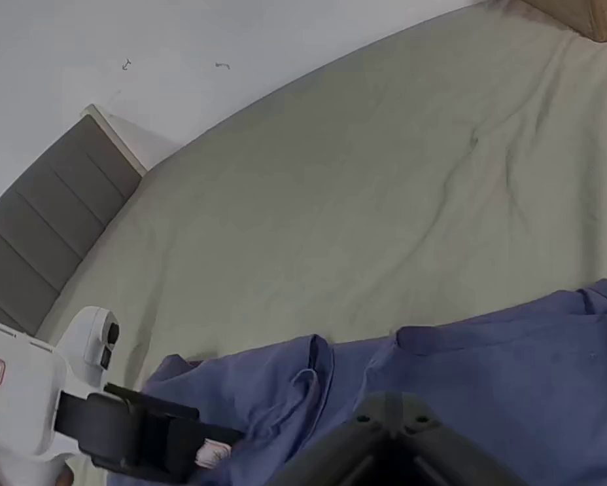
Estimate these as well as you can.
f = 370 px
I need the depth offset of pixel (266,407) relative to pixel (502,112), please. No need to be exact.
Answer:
-12 cm
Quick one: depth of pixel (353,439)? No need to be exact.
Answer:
8 cm
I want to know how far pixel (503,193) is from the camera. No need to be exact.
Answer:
29 cm
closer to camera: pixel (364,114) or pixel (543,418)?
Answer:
Pixel (543,418)
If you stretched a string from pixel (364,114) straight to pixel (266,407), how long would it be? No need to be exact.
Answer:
49 cm
